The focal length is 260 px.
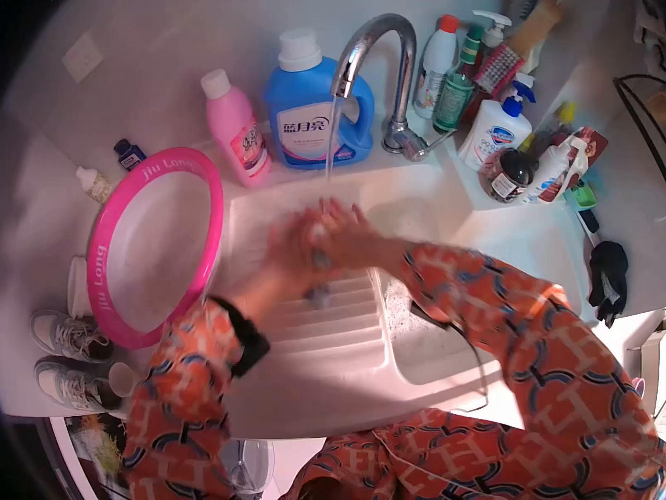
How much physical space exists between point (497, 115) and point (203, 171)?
1.568 ft

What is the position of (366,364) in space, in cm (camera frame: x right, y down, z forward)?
(4.8, 17.5, 36.0)

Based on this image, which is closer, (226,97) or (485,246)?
(226,97)

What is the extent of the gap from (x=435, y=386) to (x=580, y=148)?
48.0 centimetres

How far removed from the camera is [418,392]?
1.099 ft

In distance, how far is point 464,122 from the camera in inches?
16.12

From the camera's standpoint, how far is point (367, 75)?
404mm

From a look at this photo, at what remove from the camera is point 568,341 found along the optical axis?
0.126m

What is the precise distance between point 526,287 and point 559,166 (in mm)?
257

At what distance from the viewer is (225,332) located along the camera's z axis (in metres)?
0.237

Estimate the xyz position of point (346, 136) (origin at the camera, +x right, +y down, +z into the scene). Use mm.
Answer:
(20, -199, 420)

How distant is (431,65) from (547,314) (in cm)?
43.0

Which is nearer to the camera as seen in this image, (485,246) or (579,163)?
(579,163)

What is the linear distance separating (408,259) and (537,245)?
1.251 feet

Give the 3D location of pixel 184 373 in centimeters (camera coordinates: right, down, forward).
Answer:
(-13.8, 11.0, 18.4)

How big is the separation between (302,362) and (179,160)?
1.353 ft

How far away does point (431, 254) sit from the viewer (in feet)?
0.903

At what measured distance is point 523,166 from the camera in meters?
0.297

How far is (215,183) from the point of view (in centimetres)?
35.2

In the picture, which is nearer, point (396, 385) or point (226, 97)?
point (226, 97)

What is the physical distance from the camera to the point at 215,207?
1.105 ft
